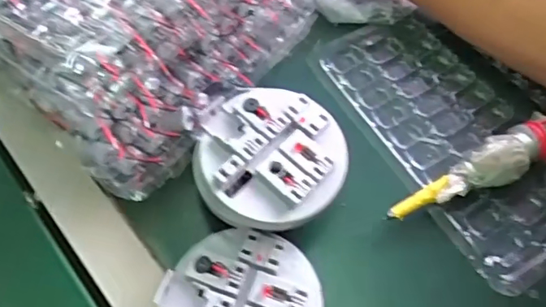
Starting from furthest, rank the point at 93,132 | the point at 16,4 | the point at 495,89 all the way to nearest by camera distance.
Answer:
the point at 495,89 > the point at 93,132 > the point at 16,4

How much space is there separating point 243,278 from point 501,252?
0.190m

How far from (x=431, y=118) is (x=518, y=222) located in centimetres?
10.5

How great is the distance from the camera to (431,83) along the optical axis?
45.6 centimetres

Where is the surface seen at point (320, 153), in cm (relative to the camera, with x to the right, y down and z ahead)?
(3.4, -0.1, 36.2)

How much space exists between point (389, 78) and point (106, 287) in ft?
0.948

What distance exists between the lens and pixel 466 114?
439mm

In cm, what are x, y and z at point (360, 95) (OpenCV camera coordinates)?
(7.7, -5.3, 44.9)

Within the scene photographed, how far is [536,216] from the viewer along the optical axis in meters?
0.393

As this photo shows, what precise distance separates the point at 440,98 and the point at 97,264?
31.2cm

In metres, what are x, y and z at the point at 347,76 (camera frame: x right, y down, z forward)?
(0.067, -0.070, 0.456)

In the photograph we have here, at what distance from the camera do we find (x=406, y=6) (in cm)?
49.3

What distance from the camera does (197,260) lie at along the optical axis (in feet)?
1.179

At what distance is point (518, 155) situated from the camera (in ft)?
1.246

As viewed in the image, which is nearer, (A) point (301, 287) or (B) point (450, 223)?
(A) point (301, 287)

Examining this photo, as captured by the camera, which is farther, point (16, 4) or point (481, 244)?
point (481, 244)

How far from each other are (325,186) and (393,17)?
22.7cm

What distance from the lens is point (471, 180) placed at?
0.386 metres

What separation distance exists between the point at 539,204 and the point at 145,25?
322 millimetres

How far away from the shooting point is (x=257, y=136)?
0.361m

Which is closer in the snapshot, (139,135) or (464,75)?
(139,135)

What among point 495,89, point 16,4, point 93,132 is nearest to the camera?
point 16,4

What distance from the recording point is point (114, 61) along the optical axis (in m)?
0.348
